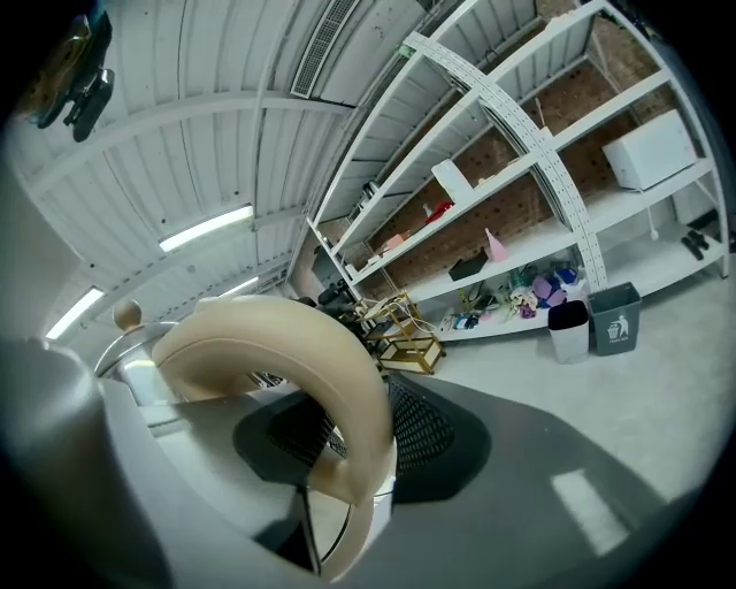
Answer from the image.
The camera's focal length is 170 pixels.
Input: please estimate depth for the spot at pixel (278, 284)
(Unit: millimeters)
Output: 5639
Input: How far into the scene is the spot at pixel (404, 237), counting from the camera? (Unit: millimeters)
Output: 1290
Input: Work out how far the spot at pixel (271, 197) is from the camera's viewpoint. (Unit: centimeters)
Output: 233.8
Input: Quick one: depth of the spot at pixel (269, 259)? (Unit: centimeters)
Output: 425.8
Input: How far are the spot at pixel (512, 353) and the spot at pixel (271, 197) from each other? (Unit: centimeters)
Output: 338.1
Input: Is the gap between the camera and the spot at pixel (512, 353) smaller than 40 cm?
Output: No
